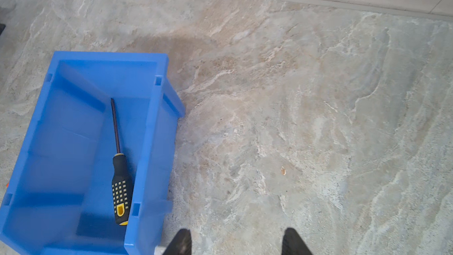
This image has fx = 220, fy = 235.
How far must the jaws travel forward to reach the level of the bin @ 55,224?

13.1 cm

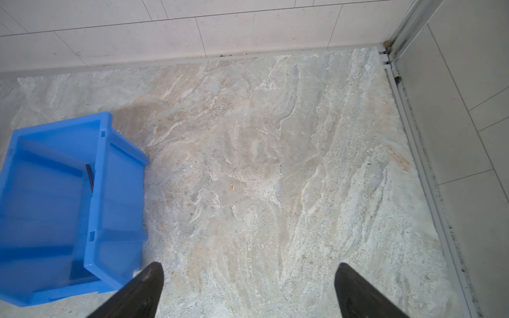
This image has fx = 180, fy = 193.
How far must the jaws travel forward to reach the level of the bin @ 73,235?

17.0 cm

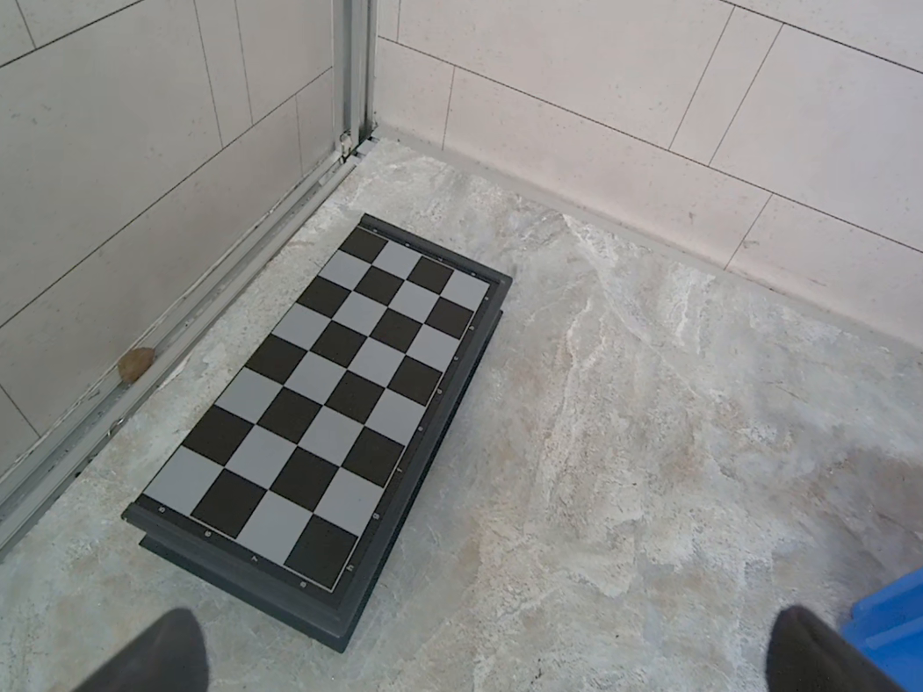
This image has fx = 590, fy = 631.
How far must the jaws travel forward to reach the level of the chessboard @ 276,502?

15.7 cm

